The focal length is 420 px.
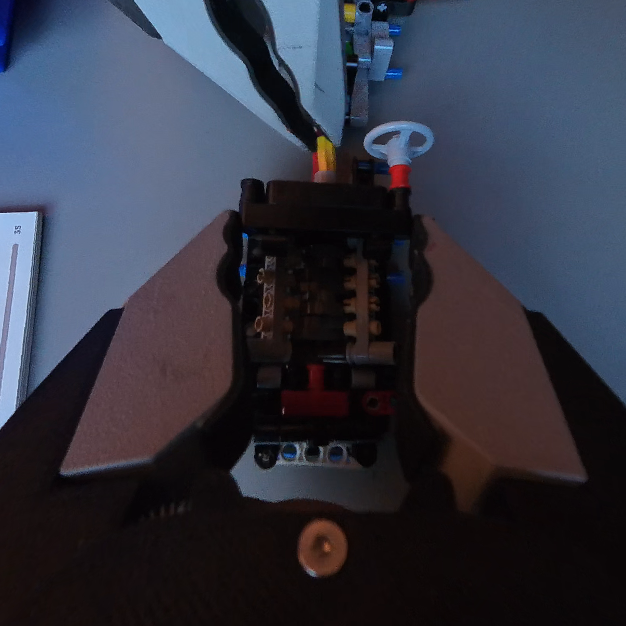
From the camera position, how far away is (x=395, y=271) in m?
0.17

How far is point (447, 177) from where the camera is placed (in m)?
0.18

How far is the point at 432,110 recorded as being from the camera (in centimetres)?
18.2

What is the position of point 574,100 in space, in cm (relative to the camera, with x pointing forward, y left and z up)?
(18.1, -12.5, 10.1)

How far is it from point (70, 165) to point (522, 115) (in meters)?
0.21

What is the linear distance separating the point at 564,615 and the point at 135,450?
0.193 ft

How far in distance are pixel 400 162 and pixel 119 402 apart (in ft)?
0.34

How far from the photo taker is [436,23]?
18.6 centimetres

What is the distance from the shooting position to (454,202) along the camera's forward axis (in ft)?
0.58

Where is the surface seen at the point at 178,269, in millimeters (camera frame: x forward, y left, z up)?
(105, 33, 12)

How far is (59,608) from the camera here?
51mm

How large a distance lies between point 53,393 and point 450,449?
2.68 inches

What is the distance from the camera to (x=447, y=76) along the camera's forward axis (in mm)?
183

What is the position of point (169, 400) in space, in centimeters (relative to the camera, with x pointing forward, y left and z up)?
(7.6, 2.4, -1.4)

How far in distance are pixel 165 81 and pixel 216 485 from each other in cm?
18.7

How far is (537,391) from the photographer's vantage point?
7.5cm

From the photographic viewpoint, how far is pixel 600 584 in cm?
5.2
